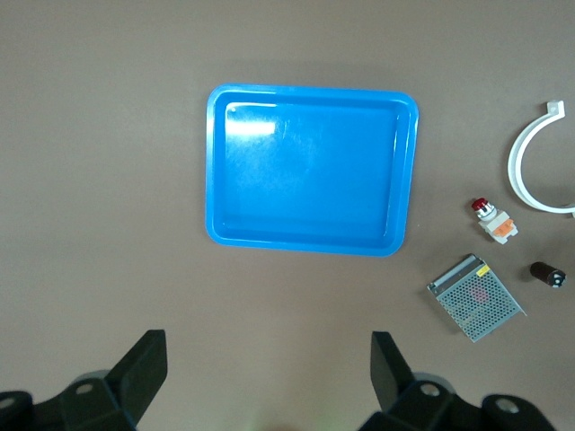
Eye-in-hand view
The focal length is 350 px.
As the image shows it, is the blue plastic tray near (310, 165) left or right of the tiny black round capacitor? -> left
Is the gripper opening of 0.2m too narrow to fit around the blue plastic tray near (310, 165)? -> yes
Which direction in the image, down or up, should the tiny black round capacitor be moved toward the blue plastic tray near (310, 165)? -> up
